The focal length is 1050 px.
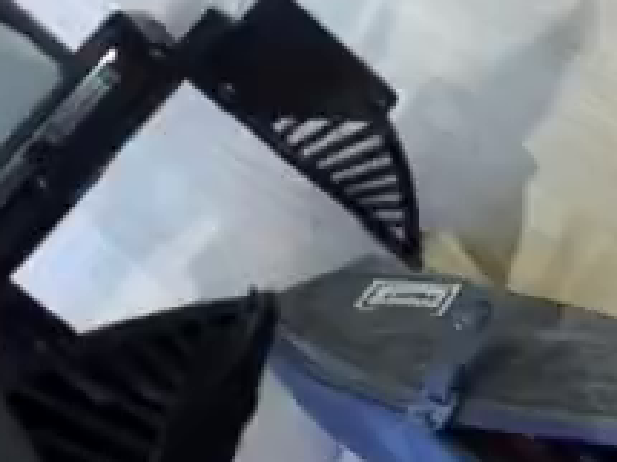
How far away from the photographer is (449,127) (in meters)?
0.449

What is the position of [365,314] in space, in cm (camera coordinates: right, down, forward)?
(2.2, 3.1, 39.1)

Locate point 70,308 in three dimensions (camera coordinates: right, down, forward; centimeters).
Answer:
(-11.0, 3.7, 52.6)

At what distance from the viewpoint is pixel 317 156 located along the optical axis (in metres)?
0.342

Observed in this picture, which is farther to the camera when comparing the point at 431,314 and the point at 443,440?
the point at 431,314

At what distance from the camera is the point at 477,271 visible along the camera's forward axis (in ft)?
1.422

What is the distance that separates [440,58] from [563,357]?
6.45 inches

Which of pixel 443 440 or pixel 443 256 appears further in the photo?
pixel 443 256

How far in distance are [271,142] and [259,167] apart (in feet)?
0.505

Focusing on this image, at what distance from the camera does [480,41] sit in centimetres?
44.9

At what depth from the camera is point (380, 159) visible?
344 mm

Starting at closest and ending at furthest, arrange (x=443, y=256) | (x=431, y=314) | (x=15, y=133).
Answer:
(x=15, y=133) < (x=431, y=314) < (x=443, y=256)

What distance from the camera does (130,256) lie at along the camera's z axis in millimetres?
515

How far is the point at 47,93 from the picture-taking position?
1.046 ft

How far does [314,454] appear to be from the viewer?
45.6cm

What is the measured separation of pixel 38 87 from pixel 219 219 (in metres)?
0.186

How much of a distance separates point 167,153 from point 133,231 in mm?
40

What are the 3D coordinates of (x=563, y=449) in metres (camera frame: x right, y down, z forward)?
(0.089, 0.077, 0.358)

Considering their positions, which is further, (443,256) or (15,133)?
(443,256)

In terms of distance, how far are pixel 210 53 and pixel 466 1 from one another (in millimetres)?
177

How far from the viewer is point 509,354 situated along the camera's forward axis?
350 mm

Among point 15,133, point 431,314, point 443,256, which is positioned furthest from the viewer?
point 443,256

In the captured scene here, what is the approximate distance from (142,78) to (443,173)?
6.66 inches
